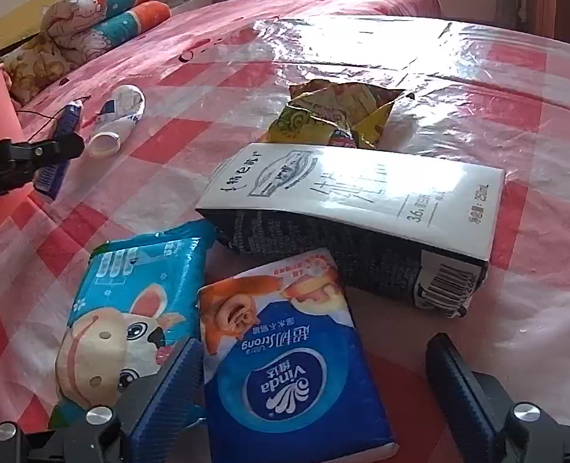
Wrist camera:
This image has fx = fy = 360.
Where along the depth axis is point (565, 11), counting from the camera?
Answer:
822 millimeters.
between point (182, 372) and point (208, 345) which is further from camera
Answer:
Point (208, 345).
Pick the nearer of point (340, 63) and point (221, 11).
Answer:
Point (340, 63).
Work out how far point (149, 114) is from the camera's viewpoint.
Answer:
335 millimeters.
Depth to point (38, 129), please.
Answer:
926 millimeters.
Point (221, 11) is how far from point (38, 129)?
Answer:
937 millimeters.
